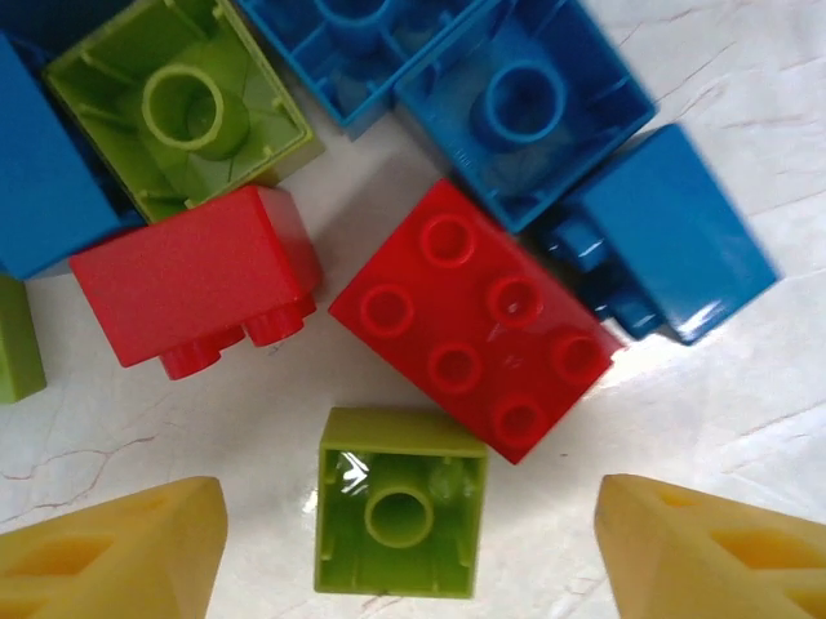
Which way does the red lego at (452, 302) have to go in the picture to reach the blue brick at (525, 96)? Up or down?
up
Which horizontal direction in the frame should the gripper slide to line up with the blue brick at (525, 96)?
right
